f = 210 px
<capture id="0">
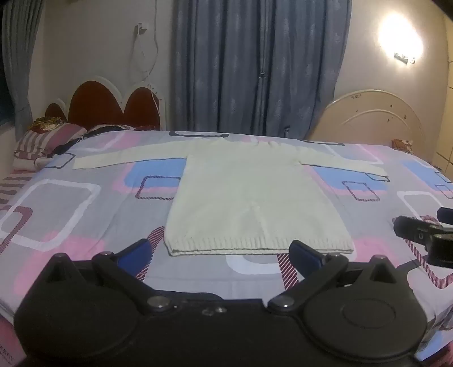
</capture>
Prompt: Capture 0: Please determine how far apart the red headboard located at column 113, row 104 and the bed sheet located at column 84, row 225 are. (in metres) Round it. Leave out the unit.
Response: 1.6

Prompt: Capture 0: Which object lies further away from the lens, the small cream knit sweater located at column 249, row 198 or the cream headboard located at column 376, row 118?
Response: cream headboard

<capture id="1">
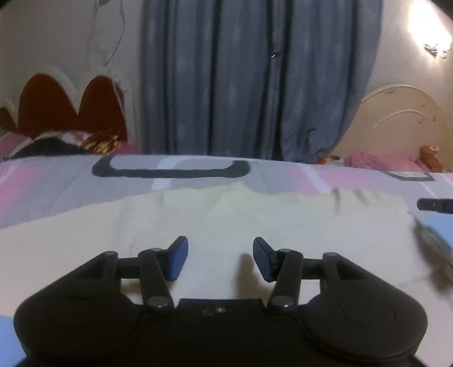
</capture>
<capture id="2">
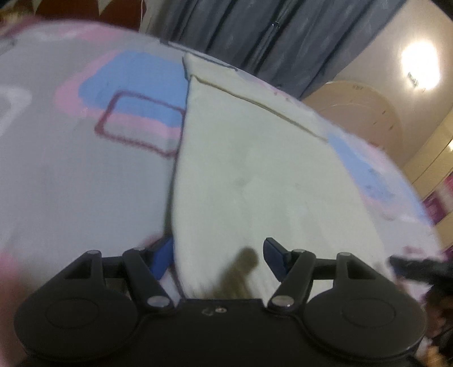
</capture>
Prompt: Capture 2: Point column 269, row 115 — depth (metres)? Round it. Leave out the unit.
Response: 0.4

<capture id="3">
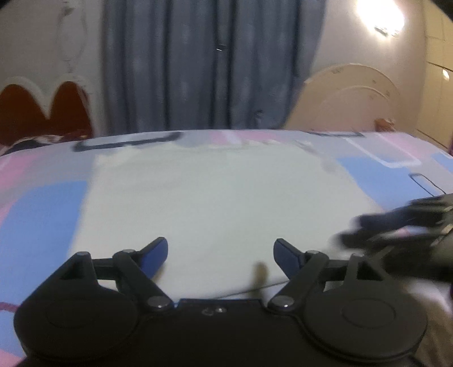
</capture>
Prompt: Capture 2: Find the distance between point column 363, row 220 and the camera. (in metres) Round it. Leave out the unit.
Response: 0.3

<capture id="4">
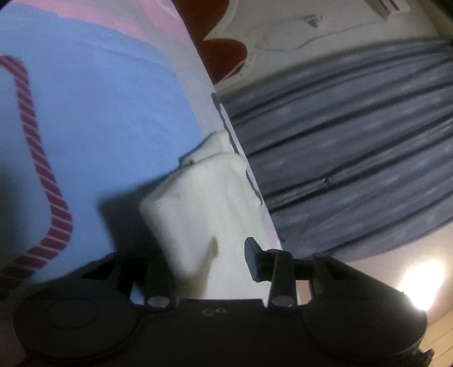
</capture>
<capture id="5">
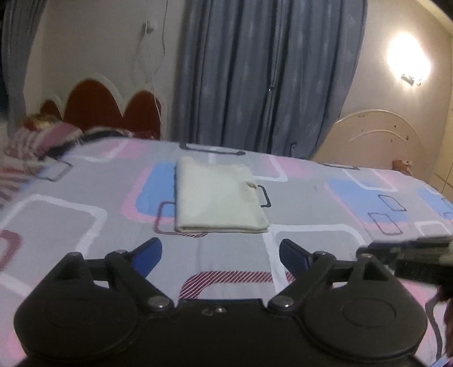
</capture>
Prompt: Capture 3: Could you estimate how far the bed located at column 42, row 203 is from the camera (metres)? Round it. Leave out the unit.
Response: 0.2

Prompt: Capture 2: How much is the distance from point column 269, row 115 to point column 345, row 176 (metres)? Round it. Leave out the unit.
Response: 0.2

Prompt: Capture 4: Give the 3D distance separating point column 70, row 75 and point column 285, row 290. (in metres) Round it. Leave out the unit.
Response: 0.2

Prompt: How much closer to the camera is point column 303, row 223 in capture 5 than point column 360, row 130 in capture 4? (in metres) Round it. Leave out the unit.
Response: 0.6

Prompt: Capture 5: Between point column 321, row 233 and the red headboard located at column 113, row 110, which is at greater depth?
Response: red headboard located at column 113, row 110

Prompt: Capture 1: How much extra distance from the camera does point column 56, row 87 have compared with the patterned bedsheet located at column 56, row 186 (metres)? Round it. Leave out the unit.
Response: 0.7

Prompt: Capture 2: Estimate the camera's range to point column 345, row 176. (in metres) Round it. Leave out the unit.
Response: 0.4

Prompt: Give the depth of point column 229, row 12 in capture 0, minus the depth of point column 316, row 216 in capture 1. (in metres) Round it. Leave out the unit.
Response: 1.0

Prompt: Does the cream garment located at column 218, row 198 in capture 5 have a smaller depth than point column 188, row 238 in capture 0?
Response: nope

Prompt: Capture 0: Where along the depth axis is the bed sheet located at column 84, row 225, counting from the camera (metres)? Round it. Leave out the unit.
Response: 0.4

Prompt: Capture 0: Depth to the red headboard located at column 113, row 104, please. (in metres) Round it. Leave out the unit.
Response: 1.6

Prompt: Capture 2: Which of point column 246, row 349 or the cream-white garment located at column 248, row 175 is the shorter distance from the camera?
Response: point column 246, row 349

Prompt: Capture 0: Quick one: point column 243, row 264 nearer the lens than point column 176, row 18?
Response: yep

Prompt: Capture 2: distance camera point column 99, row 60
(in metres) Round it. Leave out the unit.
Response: 0.3

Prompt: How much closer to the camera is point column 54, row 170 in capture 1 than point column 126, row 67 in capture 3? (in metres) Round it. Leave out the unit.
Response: 0.7

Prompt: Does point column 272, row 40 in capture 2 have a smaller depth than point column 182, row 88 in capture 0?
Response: yep

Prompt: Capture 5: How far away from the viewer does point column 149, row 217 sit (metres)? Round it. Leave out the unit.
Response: 0.4

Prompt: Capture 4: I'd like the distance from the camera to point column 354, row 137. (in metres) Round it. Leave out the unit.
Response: 1.1

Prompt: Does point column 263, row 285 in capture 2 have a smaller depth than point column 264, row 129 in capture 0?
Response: yep

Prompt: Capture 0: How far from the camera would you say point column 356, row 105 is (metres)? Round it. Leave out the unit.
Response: 1.6

